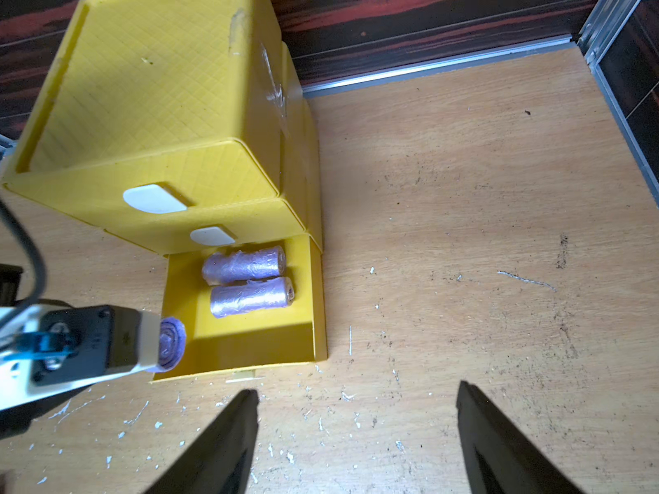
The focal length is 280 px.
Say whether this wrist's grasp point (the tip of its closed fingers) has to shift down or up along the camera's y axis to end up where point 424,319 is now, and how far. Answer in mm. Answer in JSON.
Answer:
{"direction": "down", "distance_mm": 33}

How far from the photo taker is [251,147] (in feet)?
0.657

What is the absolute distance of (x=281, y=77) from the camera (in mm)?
296

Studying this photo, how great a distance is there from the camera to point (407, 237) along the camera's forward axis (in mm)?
370

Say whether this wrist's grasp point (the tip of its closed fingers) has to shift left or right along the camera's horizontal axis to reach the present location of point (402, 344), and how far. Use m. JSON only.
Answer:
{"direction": "right", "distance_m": 0.081}

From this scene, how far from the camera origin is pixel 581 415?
0.870 ft

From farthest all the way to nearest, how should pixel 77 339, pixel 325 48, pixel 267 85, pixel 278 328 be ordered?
pixel 325 48
pixel 278 328
pixel 267 85
pixel 77 339

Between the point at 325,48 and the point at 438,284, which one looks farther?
the point at 325,48

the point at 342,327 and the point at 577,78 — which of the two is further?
the point at 577,78

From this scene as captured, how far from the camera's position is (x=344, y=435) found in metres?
0.311

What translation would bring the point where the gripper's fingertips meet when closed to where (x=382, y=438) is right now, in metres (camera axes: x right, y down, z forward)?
(0.050, 0.146, 0.206)

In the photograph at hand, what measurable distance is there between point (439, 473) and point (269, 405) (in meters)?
0.199

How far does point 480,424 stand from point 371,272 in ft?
0.954

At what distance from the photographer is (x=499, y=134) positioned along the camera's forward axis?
39.0cm

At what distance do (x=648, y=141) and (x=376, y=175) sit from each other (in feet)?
1.303

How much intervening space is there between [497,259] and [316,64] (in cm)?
42.5

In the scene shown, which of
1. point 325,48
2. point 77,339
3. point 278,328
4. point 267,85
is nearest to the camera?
point 77,339

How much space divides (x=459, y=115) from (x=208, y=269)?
424mm

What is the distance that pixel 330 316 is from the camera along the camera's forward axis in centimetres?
36.0

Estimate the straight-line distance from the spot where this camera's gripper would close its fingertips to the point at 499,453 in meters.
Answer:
0.045

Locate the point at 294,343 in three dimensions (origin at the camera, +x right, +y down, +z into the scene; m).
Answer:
(-0.043, 0.115, 0.357)

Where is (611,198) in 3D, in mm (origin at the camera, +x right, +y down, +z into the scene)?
(361, -58, 325)

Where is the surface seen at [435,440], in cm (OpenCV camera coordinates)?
(11.4, 19.3, 28.9)

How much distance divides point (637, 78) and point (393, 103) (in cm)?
35.8

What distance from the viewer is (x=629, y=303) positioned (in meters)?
0.285

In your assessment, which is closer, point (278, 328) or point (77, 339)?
point (77, 339)

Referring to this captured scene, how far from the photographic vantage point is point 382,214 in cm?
39.1
